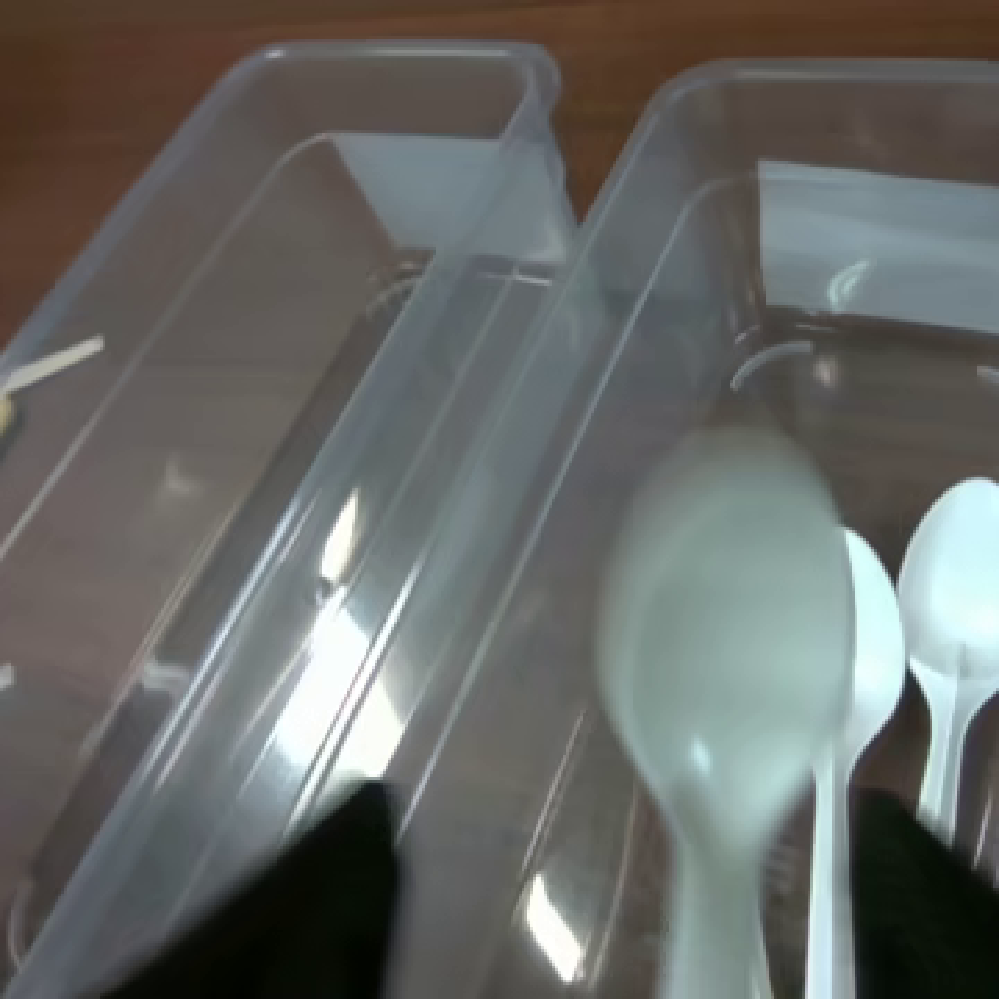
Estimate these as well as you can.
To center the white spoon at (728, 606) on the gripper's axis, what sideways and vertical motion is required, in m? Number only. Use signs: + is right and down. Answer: [0.026, 0.050]
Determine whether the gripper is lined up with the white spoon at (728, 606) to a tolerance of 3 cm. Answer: No
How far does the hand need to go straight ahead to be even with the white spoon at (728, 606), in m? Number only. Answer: 0.127
